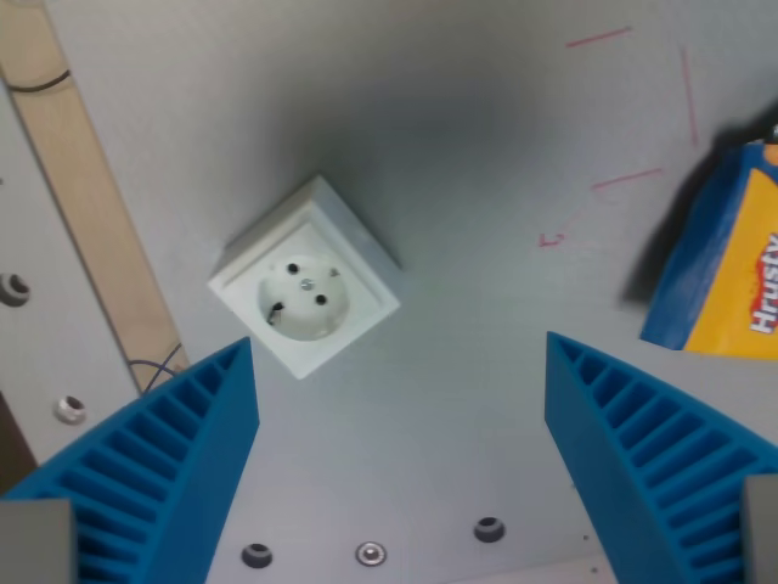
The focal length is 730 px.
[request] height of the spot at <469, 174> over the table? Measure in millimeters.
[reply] 0
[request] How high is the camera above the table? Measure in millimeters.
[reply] 348
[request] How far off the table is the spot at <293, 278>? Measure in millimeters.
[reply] 34
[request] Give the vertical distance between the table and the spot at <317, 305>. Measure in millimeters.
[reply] 34
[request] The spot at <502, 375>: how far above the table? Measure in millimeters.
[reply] 0
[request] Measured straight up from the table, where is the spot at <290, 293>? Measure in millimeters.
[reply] 34
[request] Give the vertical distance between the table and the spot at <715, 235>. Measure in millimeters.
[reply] 34
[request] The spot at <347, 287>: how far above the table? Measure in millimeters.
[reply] 50
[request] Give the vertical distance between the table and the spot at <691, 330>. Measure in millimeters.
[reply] 38
